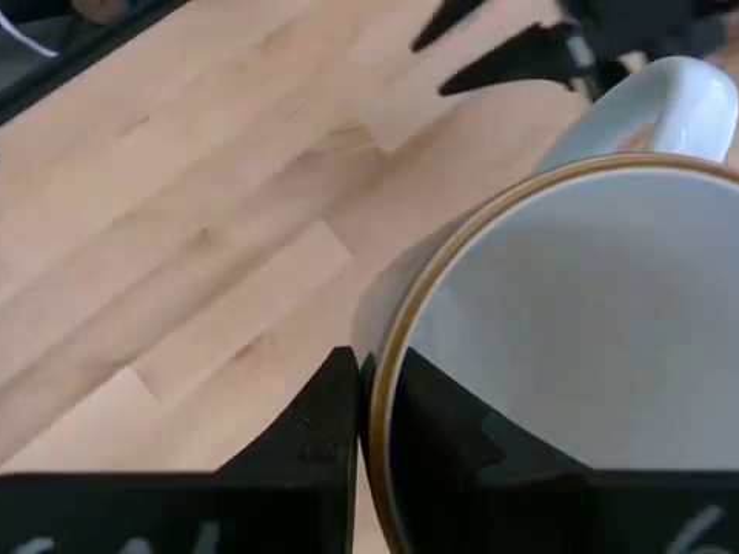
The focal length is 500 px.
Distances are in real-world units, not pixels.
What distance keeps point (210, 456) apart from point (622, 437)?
32.4 cm

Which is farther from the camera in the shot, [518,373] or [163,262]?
[163,262]

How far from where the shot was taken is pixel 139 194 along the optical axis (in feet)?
1.200

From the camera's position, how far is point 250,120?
15.43 inches

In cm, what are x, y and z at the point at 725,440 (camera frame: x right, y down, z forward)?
(8.3, 3.8, 12.3)

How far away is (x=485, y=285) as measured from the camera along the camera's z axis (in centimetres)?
12.3

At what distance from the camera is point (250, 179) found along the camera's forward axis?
1.282ft

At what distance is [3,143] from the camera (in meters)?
0.339

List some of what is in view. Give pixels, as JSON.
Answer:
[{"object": "handle", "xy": [675, 100]}]

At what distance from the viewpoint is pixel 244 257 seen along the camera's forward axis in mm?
388

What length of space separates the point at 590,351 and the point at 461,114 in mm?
354

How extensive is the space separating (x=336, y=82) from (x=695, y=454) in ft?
1.213

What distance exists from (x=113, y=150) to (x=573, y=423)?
0.361 metres

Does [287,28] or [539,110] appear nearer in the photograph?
[287,28]

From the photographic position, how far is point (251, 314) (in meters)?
0.388

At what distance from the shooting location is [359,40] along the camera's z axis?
16.57 inches

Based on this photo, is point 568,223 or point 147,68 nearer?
point 568,223

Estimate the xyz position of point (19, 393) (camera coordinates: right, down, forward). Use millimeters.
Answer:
(-253, 84, 339)
